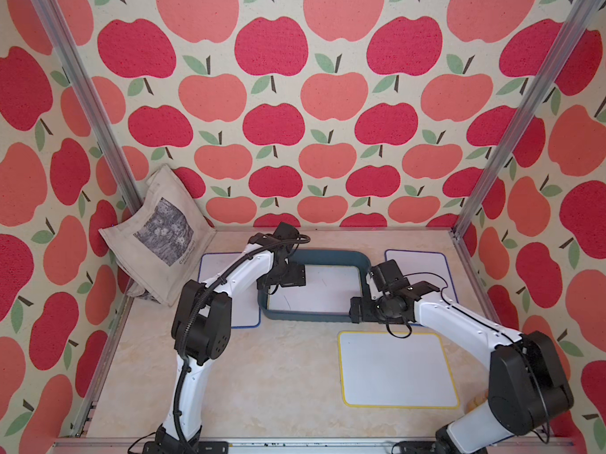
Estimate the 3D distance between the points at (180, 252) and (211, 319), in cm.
54.4
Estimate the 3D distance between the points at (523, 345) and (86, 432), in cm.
95.3
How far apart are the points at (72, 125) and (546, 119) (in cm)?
122.8
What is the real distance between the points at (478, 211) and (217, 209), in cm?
93.8
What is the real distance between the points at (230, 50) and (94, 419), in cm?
99.8
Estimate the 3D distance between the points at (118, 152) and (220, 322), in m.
0.75
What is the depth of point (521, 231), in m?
0.95
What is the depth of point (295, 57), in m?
0.84
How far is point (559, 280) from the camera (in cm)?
79.8
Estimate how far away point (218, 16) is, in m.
0.77
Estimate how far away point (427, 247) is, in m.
1.18
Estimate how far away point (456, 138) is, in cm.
100.1
